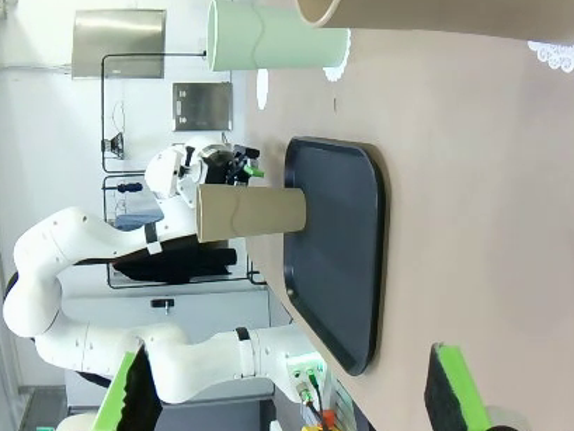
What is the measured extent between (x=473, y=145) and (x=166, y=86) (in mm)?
4084

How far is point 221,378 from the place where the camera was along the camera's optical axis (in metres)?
1.052

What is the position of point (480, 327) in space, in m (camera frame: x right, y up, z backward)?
(0.144, -0.083, -0.355)

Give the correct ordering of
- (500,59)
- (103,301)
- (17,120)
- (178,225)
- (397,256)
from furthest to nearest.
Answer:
1. (103,301)
2. (17,120)
3. (178,225)
4. (397,256)
5. (500,59)

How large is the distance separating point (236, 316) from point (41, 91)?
8.664ft

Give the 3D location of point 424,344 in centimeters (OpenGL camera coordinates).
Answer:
(12.3, -11.5, -43.5)

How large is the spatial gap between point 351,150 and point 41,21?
4.105 metres

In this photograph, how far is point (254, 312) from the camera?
183.80 inches

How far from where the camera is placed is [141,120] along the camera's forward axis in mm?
4119

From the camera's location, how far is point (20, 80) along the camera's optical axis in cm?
375.0

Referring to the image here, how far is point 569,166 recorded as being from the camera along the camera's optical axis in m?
0.266

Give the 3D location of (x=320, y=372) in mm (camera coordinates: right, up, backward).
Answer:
(73, -342, -1072)

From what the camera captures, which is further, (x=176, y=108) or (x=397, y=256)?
(x=176, y=108)

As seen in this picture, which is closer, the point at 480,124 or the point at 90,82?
the point at 480,124

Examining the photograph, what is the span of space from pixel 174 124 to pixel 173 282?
1377 millimetres

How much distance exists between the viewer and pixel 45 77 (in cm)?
381.7

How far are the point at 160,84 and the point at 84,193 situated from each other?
3.660ft

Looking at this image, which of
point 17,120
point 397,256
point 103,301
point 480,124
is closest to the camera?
point 480,124

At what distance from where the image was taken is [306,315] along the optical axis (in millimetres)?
740

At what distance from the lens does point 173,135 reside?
4.226m

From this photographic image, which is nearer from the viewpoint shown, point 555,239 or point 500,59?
point 555,239

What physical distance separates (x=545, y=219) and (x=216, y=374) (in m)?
0.876

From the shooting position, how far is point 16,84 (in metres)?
3.745
